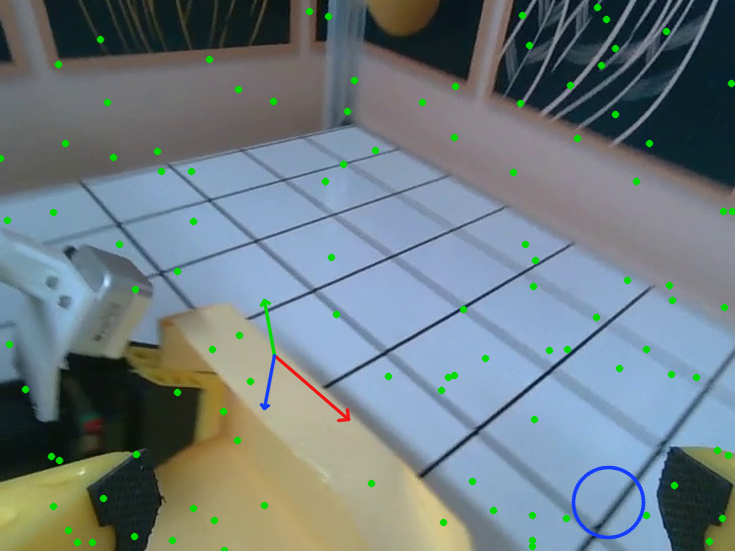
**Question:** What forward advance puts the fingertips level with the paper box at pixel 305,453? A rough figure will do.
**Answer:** 10 centimeters

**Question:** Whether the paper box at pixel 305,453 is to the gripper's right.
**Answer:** No

